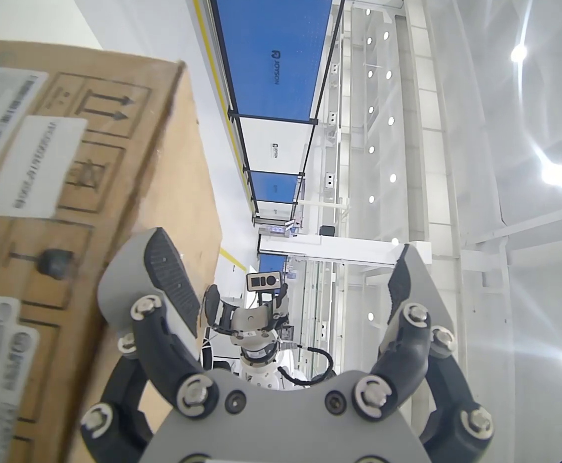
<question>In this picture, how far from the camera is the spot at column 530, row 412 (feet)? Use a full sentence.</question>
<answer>Relative to the camera, the spot at column 530, row 412 sits at a depth of 9.5 ft.</answer>
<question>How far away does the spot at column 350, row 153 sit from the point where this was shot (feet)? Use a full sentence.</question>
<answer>Seen from the camera, the spot at column 350, row 153 lies at a depth of 22.0 ft.</answer>
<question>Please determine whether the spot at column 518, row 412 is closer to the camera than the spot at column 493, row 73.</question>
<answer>Yes.</answer>
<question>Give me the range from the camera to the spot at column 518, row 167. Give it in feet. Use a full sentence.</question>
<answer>Along the camera's viewing axis, the spot at column 518, row 167 is 10.9 ft out.</answer>
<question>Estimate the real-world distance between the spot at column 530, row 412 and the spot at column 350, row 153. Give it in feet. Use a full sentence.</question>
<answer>The actual distance between the spot at column 530, row 412 and the spot at column 350, row 153 is close to 21.0 ft.</answer>
